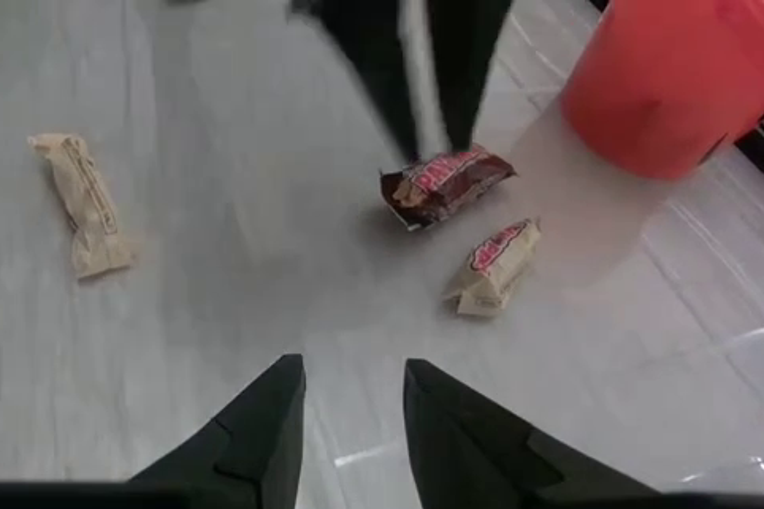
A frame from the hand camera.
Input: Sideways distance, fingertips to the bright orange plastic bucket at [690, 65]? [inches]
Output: 8.0 inches to the right, roughly.
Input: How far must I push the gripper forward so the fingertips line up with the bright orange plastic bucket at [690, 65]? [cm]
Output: Roughly 21.6 centimetres.
